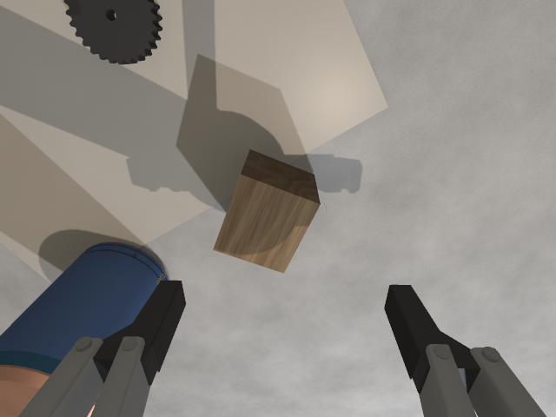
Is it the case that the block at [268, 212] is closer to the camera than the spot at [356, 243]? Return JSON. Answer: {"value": true}
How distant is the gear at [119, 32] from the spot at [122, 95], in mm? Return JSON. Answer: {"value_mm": 36}
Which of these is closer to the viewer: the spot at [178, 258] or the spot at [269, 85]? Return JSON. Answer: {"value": "spot at [269, 85]"}
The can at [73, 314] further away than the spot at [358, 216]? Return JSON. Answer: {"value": false}
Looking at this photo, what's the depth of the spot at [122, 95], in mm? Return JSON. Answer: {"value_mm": 183}
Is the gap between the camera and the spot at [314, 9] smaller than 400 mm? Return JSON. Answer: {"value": true}
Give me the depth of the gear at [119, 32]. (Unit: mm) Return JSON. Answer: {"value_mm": 159}
